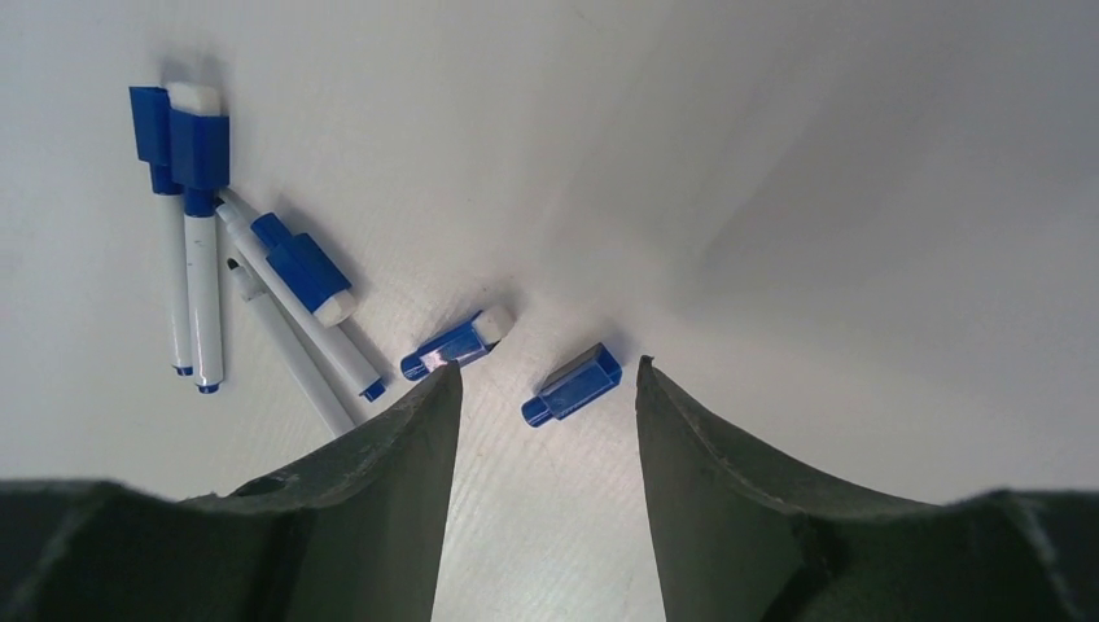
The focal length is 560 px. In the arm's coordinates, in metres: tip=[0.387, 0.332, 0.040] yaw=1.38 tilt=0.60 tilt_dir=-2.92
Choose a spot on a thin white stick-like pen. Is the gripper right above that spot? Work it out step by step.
Thin white stick-like pen: pixel (253, 294)
Spot straight below the gripper: (573, 334)
Offset right in the picture: about -0.113 m
Offset up in the picture: about 0.006 m
Picture right, in the arm's axes = (cos(yaw), sin(yaw)) = (cos(1.38), sin(1.38)) = (0.190, 0.982)
Picture up, in the arm's axes = (-sin(yaw), cos(yaw)) = (-0.982, 0.190)
Move = offset right * picture right + offset up * picture up = -0.113 * (0.190, 0.982) + 0.006 * (-0.982, 0.190) = (-0.027, -0.110) m
New position = tip + move = (0.387, 0.332) + (-0.027, -0.110) = (0.360, 0.222) m
Distance to move = sqrt((-0.027)^2 + (-0.110)^2) = 0.113 m
Lined up (within 0.02 m)? 0.113 >= 0.02, so no
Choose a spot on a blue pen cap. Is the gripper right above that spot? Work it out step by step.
Blue pen cap: pixel (150, 106)
Spot straight below the gripper: (573, 334)
Offset right in the picture: about -0.134 m
Offset up in the picture: about 0.067 m
Picture right, in the arm's axes = (cos(yaw), sin(yaw)) = (cos(1.38), sin(1.38)) = (0.190, 0.982)
Picture up, in the arm's axes = (-sin(yaw), cos(yaw)) = (-0.982, 0.190)
Move = offset right * picture right + offset up * picture up = -0.134 * (0.190, 0.982) + 0.067 * (-0.982, 0.190) = (-0.091, -0.119) m
New position = tip + move = (0.387, 0.332) + (-0.091, -0.119) = (0.296, 0.213) m
Distance to move = sqrt((-0.091)^2 + (-0.119)^2) = 0.150 m
Lined up (within 0.02 m)? 0.150 >= 0.02, so no
